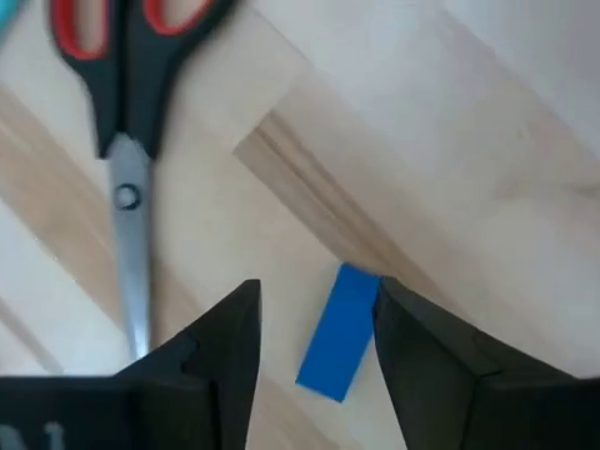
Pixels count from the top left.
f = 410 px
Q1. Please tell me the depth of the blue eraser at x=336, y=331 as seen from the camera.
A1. 15.2 centimeters

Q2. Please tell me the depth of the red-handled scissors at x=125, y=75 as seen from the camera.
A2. 14.8 centimeters

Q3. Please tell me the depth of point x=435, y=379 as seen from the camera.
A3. 7.2 centimeters

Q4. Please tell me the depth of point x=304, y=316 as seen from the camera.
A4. 15.6 centimeters

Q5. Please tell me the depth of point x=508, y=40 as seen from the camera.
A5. 13.5 centimeters

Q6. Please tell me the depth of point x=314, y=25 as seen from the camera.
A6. 14.3 centimeters

